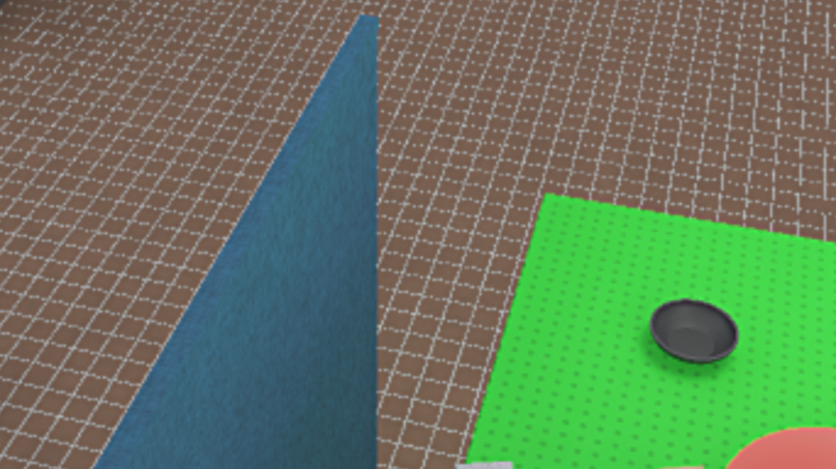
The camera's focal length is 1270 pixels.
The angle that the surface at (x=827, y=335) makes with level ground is 0 deg.
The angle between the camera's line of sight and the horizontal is 40 deg.
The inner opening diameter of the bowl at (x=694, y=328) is 77 millimetres.
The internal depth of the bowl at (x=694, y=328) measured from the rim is 20 millimetres.
